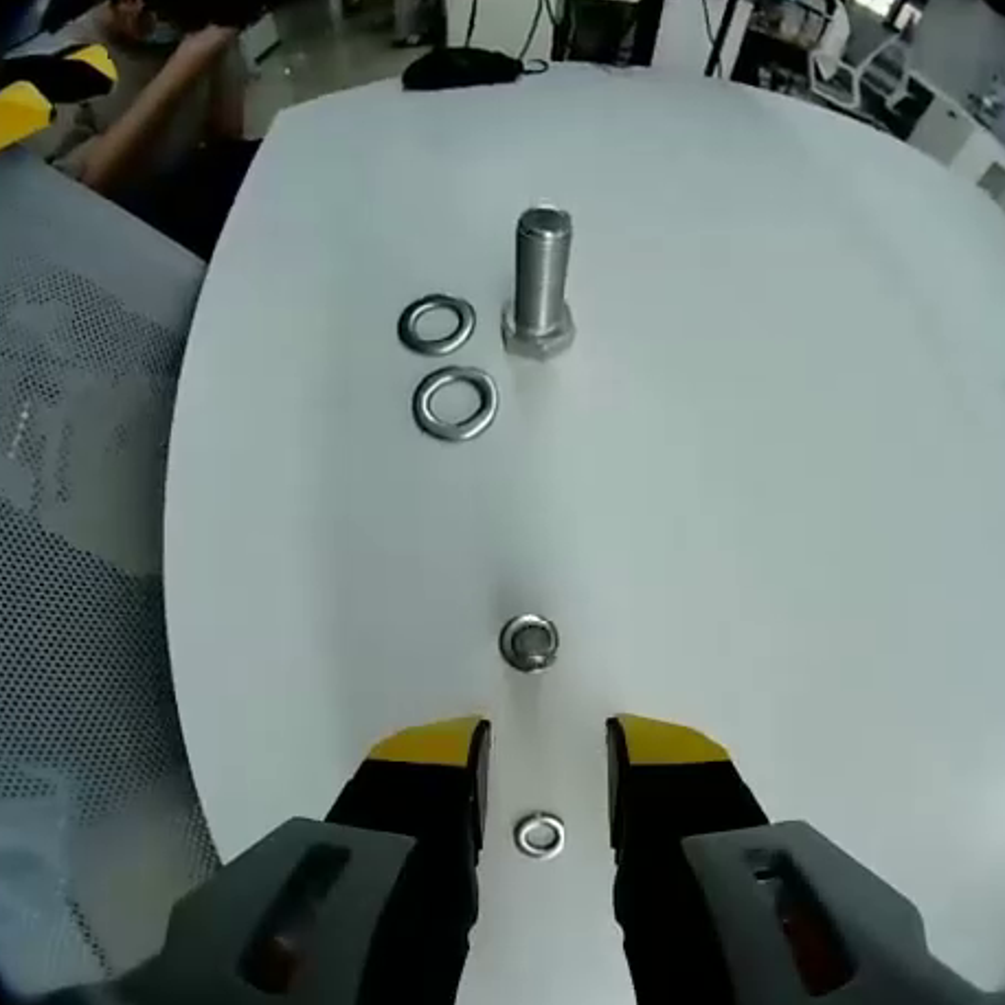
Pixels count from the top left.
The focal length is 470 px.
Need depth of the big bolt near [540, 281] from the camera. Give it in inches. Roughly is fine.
around 6in
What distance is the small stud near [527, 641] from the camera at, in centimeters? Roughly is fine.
around 17cm
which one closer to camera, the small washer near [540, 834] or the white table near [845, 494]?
the small washer
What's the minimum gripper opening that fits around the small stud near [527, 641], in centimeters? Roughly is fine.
around 2cm
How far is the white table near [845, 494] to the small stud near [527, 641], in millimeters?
around 167mm
